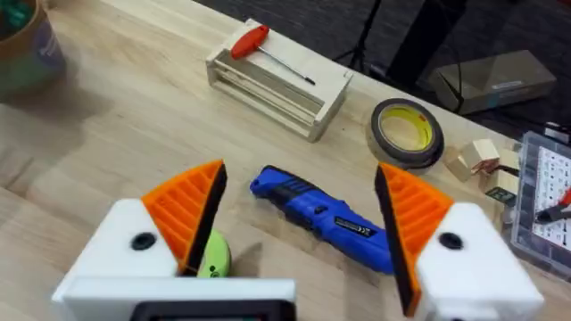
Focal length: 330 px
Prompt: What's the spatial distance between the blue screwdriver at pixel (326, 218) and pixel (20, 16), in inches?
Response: approximately 17.8 inches

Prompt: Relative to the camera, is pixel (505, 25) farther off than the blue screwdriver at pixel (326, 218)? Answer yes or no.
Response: yes

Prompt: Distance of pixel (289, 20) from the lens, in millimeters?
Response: approximately 1895 millimeters

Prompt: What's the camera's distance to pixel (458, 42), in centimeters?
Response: approximately 197.7 centimeters

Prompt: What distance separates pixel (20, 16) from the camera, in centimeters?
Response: approximately 40.7 centimeters

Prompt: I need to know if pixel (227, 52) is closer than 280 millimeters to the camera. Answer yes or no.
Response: no

